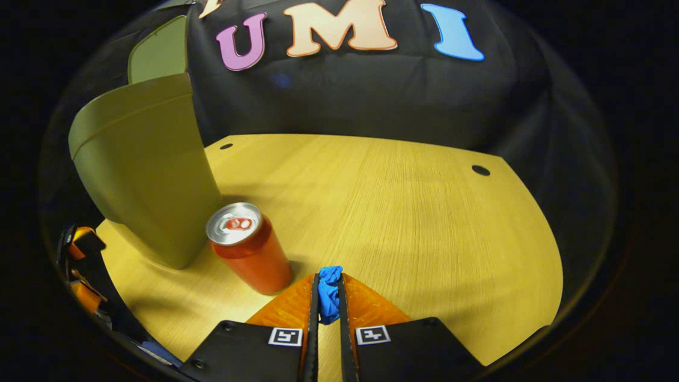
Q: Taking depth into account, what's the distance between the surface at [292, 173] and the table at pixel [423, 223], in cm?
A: 33.1 cm
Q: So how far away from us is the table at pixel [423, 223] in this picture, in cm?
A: 30.2 cm
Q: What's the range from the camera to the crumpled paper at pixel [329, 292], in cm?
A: 10.8 cm
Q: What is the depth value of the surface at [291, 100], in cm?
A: 64.8 cm
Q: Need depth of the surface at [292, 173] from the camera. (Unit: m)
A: 0.468 m
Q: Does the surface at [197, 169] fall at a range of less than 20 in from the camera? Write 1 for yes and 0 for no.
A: 1
